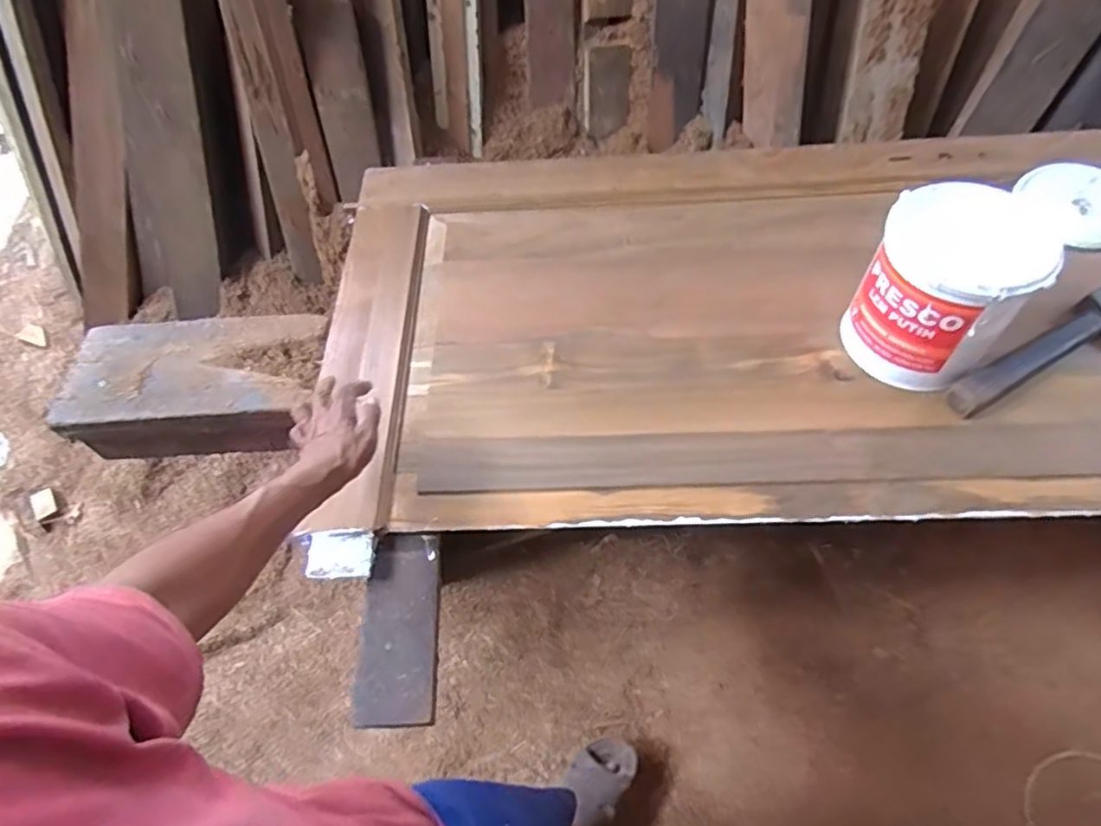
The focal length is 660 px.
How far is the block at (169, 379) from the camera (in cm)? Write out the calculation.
Edge pixels: (48, 406), (308, 391)
Physical size ~ 38.8 cm
Size in pixels = sqrt((308 - 48)**2 + (406 - 391)**2) = 260 px
Distance from the camera = focal length * physical size / size in pixels = 660 * 38.8 / 260 = 98.5 cm
